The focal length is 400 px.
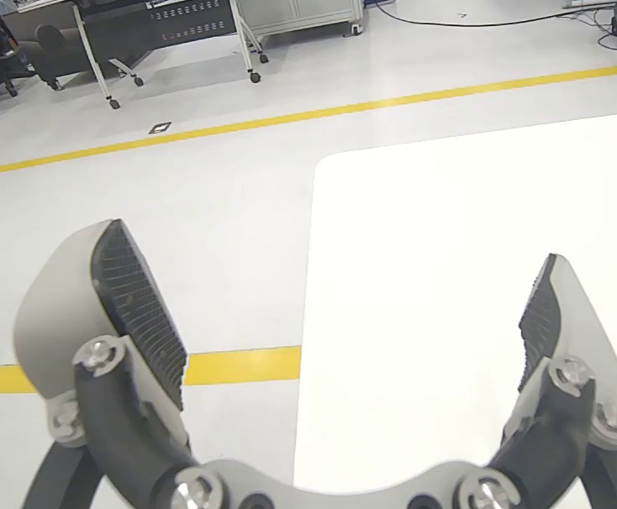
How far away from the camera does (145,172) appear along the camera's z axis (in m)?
2.182

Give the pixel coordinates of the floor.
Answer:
(35, 264)

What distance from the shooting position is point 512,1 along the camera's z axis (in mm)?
2830

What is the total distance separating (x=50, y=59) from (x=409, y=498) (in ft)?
13.936

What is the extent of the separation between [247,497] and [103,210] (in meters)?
2.220

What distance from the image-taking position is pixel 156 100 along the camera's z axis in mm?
2893

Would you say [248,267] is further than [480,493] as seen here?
Yes

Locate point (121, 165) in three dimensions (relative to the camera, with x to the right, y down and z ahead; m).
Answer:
(-1.050, -0.504, 2.317)

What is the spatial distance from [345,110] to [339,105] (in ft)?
0.263

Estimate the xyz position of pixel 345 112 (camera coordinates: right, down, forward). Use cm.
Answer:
(19.9, -78.1, 216.6)

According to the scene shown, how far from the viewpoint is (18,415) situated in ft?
4.272

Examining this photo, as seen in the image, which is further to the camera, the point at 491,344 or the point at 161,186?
the point at 161,186

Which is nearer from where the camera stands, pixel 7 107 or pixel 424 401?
pixel 424 401

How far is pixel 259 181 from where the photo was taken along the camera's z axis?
1.880 m

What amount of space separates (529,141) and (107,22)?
319.2cm

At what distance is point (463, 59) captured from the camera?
231.0 cm

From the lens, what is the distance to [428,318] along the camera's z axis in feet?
1.065

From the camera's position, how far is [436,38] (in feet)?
8.517
